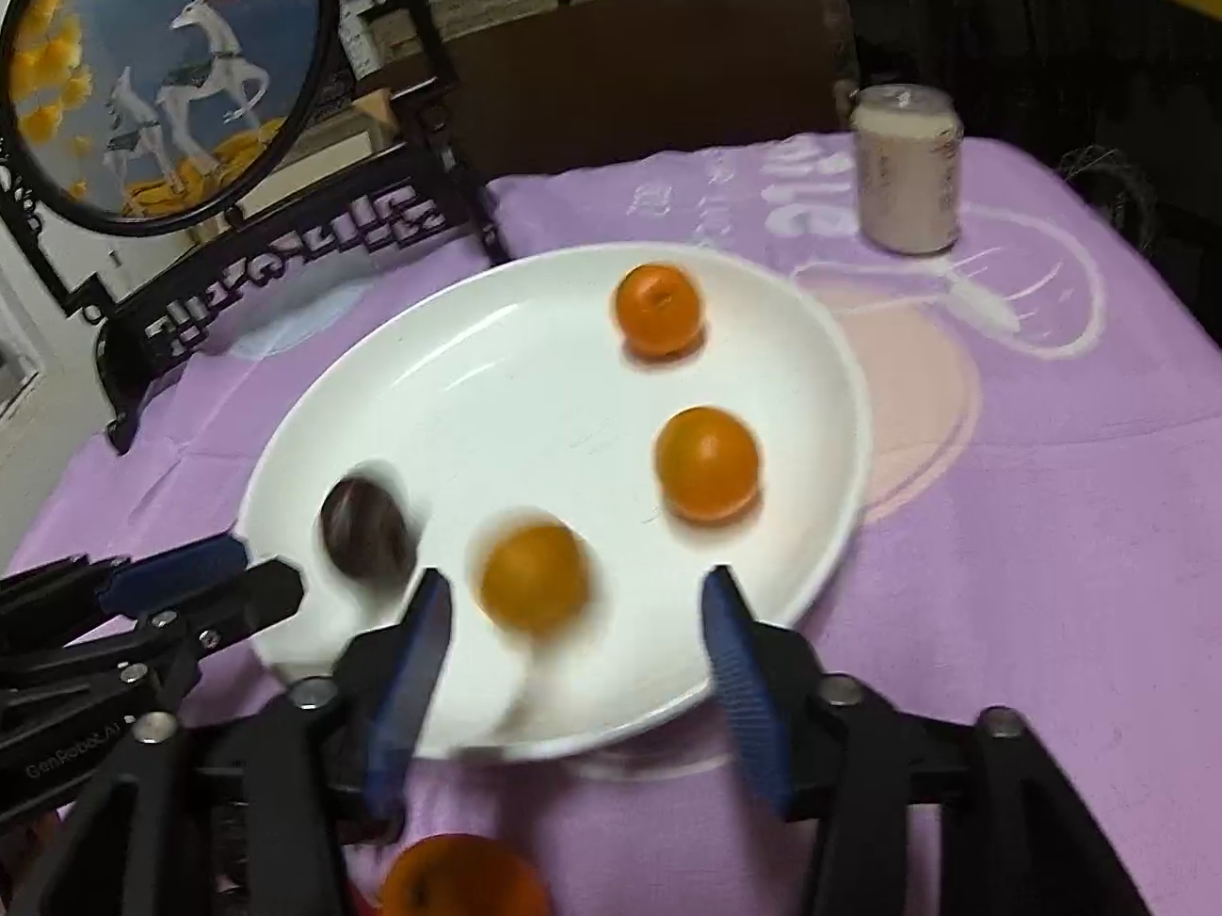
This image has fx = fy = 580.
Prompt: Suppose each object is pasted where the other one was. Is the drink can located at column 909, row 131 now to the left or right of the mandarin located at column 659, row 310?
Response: left

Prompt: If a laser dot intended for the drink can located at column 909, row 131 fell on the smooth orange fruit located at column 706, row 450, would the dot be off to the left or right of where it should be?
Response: left

